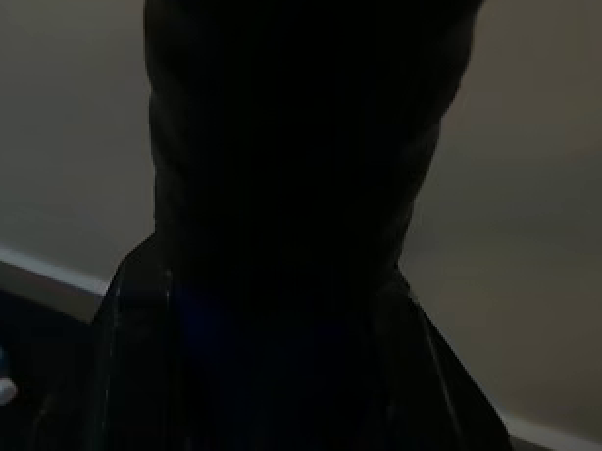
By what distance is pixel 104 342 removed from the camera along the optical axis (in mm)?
75

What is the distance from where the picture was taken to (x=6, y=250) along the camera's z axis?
961 mm

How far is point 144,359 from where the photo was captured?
0.240 ft

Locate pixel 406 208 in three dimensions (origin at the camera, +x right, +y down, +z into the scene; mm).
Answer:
(9, -2, 74)

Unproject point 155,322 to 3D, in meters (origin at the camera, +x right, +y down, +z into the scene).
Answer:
(-0.014, 0.009, 0.077)

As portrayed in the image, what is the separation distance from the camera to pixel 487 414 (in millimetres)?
73

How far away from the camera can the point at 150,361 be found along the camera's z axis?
73 millimetres

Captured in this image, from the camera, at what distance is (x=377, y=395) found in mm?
74

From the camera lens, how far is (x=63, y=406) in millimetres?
71

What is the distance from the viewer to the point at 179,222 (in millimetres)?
73

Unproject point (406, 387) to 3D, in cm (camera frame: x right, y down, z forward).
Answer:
(0.9, 1.4, 7.3)

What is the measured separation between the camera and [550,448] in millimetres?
771
